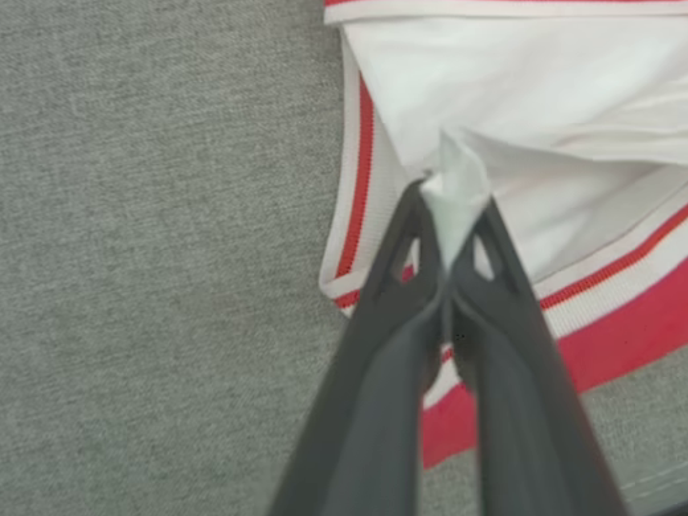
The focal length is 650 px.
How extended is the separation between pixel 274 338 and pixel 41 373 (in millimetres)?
58

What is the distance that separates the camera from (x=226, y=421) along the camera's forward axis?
0.182 m

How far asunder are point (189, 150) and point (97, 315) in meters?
0.048

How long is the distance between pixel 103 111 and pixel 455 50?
3.68 inches

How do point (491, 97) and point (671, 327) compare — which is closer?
point (491, 97)

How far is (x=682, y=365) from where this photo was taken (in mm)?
189

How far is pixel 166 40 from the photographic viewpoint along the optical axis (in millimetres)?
173

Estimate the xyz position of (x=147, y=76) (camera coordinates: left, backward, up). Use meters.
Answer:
(0.052, -0.173, 0.049)

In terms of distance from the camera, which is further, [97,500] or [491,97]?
[97,500]

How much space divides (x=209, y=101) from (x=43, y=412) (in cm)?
8.9

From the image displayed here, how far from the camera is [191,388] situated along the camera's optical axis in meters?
0.180

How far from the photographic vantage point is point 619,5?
161mm

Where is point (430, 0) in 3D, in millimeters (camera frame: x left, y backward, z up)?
(-22, -156, 66)

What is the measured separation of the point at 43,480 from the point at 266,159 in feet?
0.321

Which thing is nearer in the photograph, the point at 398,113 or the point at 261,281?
the point at 398,113

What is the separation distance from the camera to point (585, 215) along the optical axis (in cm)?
17.0

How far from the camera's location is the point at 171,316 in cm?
17.8

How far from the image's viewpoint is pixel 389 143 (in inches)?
6.63

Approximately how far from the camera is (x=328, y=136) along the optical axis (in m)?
0.177

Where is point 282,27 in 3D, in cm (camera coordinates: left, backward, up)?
(1.7, -17.4, 6.4)

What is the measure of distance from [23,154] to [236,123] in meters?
0.054
